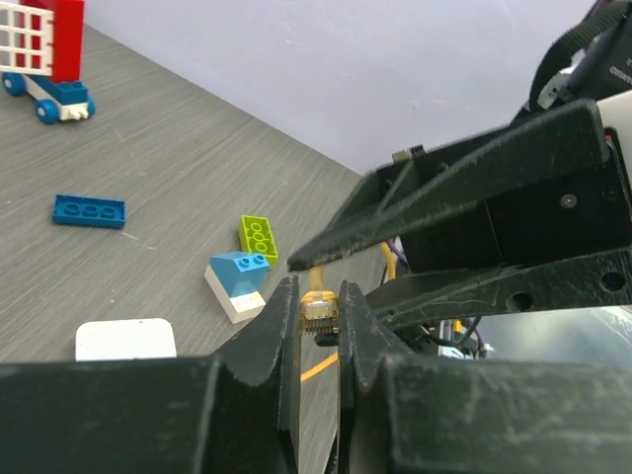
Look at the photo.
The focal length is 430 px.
Prompt: Checking: how far is the point at (187, 111) from the point at (18, 348)? Report lengths in cm. Tell me briefly.
Response: Straight line: 45.0 centimeters.

Prompt: Depth check: is the point at (187, 111) in front of the point at (581, 111) from the camera's point of view? Reply YES or NO.
Response: NO

Prompt: please estimate depth for the point at (138, 309)
Report lengths in cm. Tell me briefly.
Response: I'd say 37.9 centimeters.

Prompt: What's the distance from my viewpoint to the point at (140, 256)? Report lengths in cm. Tell me briefly.
Response: Estimated at 42.4 centimeters.

Prompt: Is it the case that the point at (421, 301) lies farther from the camera than the point at (18, 348)? Reply YES or NO.
Response: NO

